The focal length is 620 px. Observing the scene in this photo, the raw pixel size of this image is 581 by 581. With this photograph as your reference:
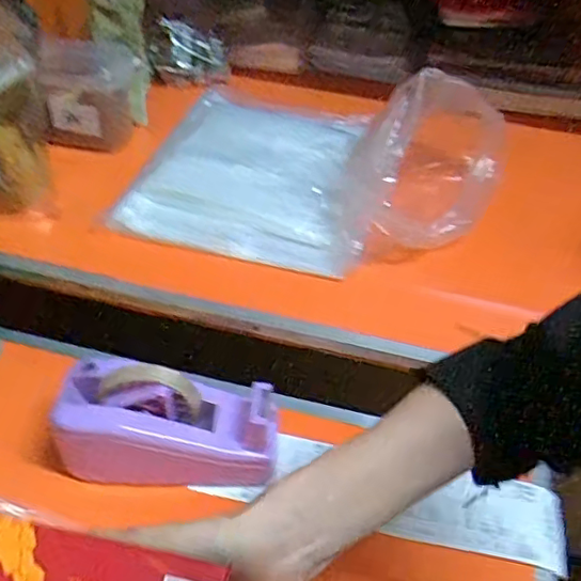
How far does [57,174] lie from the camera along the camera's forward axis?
0.820 meters

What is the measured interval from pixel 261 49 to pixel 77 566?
833 mm

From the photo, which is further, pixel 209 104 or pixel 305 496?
pixel 209 104

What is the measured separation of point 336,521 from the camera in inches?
12.56

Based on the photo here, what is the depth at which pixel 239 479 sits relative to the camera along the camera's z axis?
57.6cm

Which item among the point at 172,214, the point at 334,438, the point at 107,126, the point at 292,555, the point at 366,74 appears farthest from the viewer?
the point at 366,74

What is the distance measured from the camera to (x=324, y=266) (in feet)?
2.194

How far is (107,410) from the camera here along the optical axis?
53.6 centimetres

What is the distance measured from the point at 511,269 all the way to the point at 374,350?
29.8 cm

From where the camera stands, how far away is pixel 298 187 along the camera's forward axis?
739 millimetres

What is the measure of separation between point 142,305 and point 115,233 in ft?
0.337

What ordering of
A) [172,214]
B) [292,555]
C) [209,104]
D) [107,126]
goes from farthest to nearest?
[209,104], [107,126], [172,214], [292,555]

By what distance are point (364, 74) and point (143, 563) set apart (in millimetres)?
921

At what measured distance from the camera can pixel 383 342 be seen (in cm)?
59.7

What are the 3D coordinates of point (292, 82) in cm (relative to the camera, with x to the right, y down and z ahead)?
(0.2, -32.1, 95.2)

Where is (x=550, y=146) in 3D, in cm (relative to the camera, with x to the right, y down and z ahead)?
(34.6, -19.1, 82.1)

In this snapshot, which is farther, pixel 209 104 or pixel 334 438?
pixel 209 104

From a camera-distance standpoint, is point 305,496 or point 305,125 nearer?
point 305,496

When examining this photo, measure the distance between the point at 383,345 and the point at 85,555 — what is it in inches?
15.32

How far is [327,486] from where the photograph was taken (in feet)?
1.076

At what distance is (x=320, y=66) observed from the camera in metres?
1.010

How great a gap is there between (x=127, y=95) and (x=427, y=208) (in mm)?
421

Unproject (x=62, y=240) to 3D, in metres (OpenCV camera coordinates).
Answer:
(-0.253, -0.055, 0.685)
